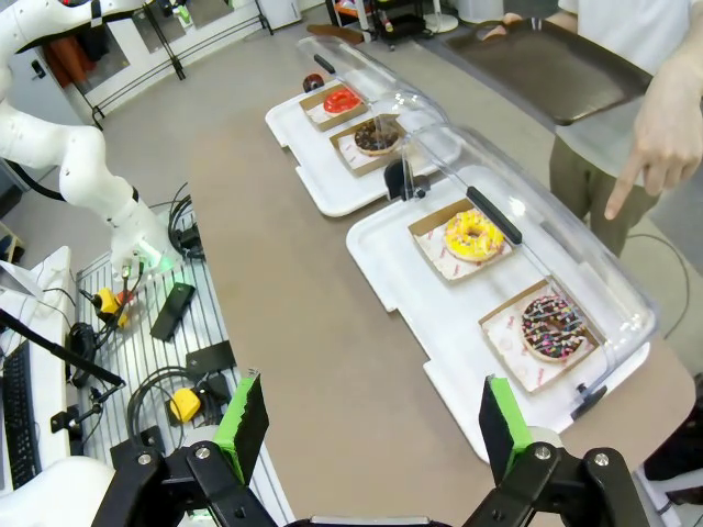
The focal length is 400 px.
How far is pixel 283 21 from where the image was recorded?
3.377 m

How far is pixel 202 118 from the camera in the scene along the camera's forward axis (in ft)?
9.127

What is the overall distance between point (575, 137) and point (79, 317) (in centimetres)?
142.8

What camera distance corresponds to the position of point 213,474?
0.087 metres

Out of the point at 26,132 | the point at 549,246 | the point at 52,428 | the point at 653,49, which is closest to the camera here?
the point at 549,246

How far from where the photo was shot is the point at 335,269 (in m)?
0.676

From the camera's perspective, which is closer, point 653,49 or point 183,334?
point 653,49

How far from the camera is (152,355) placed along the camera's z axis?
846mm

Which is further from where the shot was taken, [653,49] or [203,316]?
[203,316]

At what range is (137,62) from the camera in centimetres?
328.2

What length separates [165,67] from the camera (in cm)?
347.6

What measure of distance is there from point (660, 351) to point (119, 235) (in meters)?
1.156

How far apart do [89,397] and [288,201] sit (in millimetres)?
695

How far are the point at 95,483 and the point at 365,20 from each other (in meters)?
3.362

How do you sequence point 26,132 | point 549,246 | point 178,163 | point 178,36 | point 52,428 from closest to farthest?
point 549,246 < point 26,132 < point 52,428 < point 178,163 < point 178,36

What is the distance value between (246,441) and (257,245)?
0.660 m

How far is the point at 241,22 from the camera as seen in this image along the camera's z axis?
3.420 metres

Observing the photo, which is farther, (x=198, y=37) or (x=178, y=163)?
(x=198, y=37)

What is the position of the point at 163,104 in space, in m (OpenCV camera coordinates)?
(-1.736, -1.540, 3.153)

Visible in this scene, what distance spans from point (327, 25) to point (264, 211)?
3186 millimetres

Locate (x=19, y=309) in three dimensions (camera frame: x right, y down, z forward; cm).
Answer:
(-106.0, 11.5, 94.7)

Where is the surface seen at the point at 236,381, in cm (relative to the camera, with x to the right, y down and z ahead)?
(-23.3, 21.8, 76.0)

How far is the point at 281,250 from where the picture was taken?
0.729 metres
